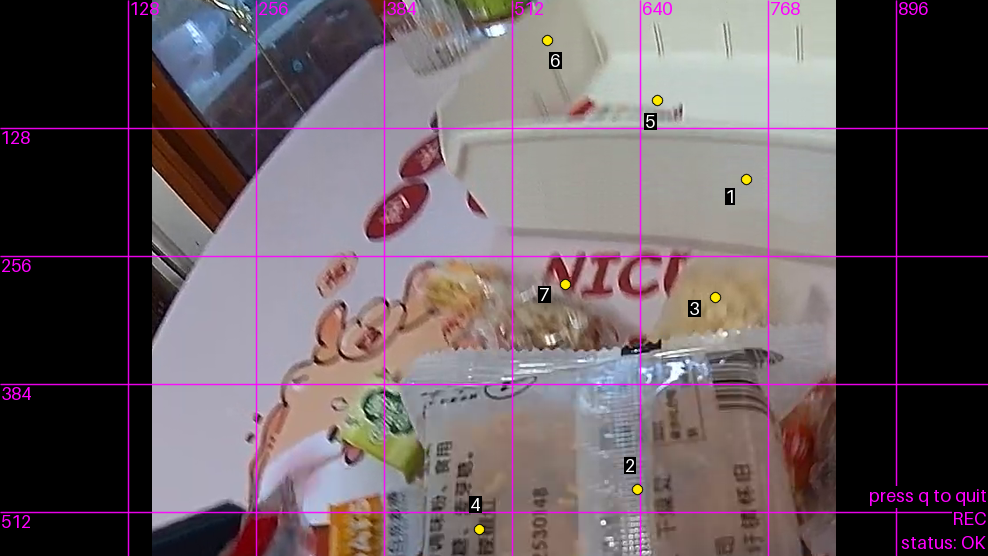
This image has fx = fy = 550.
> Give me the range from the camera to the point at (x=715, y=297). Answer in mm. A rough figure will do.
222 millimetres
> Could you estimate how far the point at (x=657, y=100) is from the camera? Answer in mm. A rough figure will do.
390 millimetres
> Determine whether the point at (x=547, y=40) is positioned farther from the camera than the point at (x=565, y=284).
yes
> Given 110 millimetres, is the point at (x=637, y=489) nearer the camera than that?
yes
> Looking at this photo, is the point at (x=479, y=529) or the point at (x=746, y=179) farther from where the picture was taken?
the point at (x=746, y=179)
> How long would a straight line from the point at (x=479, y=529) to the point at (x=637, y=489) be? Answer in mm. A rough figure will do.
28 millimetres
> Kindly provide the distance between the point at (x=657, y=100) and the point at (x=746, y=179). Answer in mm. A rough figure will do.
190 millimetres
